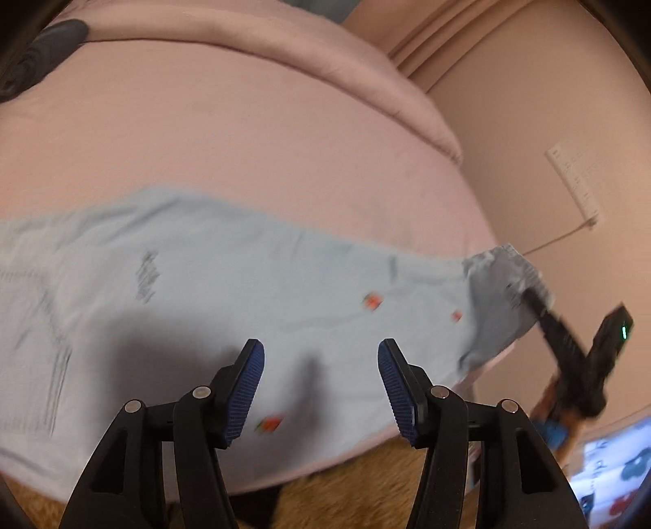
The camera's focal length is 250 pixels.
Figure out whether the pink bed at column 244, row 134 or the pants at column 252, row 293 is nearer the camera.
pants
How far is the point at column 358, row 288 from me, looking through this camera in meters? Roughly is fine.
0.22
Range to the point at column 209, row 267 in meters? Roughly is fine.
0.16
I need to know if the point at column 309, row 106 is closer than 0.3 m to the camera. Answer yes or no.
No
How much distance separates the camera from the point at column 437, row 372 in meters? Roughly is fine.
0.25
